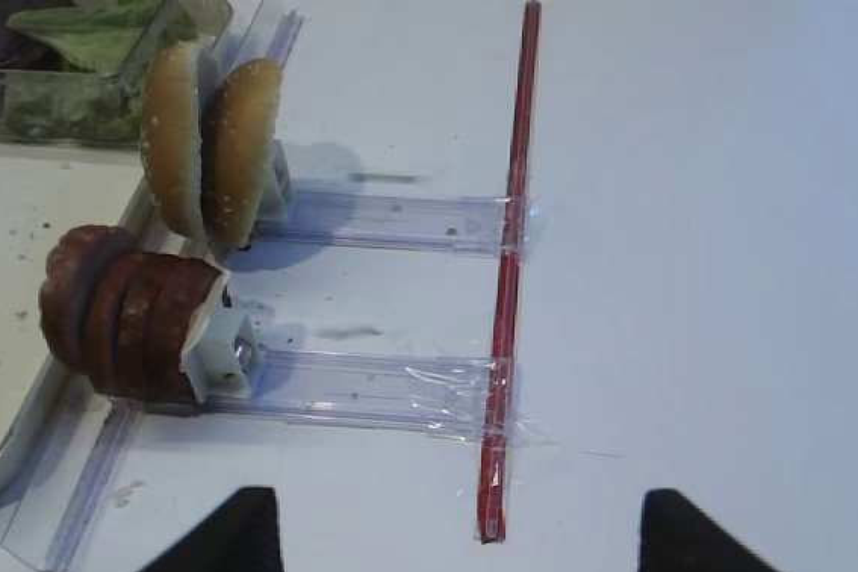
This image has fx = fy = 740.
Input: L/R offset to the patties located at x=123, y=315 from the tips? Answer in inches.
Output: 5.2 in left
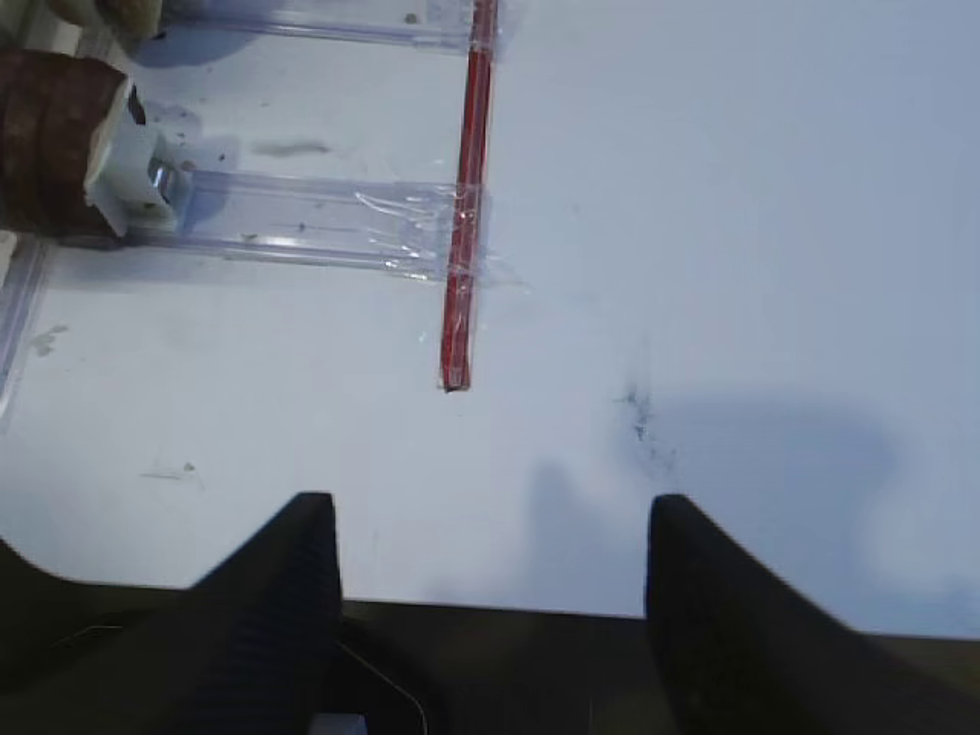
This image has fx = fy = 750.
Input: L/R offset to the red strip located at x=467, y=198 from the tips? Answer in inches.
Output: 0.4 in left
